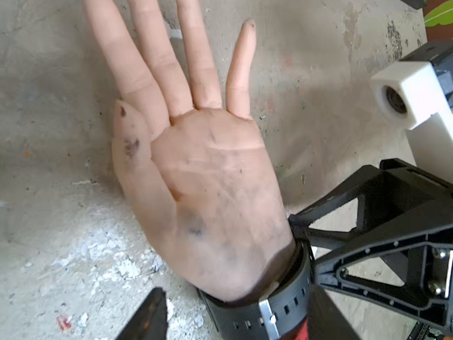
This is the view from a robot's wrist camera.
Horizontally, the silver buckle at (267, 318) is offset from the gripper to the right.
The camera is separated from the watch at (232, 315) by fifteen centimetres.
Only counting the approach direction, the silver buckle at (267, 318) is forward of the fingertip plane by three centimetres.
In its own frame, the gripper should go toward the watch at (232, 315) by zero centimetres to the left and six centimetres down.
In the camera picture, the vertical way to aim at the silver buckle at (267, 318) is down.
